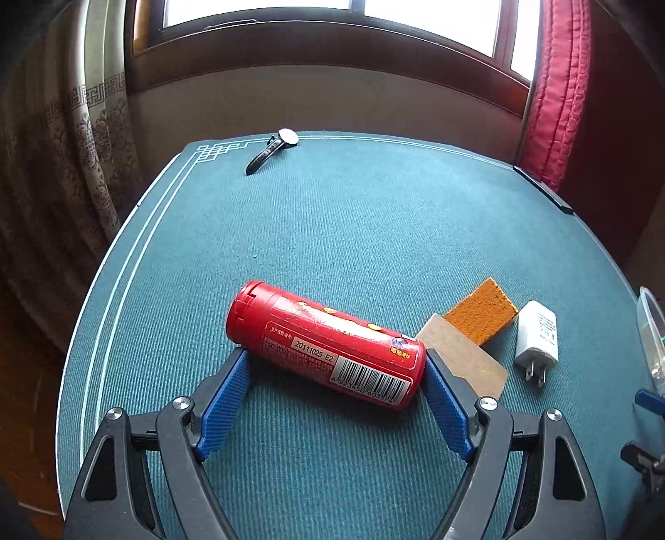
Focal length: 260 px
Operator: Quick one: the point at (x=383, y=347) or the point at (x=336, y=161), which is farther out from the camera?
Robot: The point at (x=336, y=161).
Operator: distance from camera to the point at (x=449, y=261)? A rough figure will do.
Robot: 184 mm.
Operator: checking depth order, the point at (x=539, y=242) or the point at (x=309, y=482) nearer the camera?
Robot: The point at (x=309, y=482).
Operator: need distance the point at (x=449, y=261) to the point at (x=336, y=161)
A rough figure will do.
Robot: 185 mm.
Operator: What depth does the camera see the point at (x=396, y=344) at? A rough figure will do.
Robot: 102 mm.
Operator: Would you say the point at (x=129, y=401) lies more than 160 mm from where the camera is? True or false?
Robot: False.
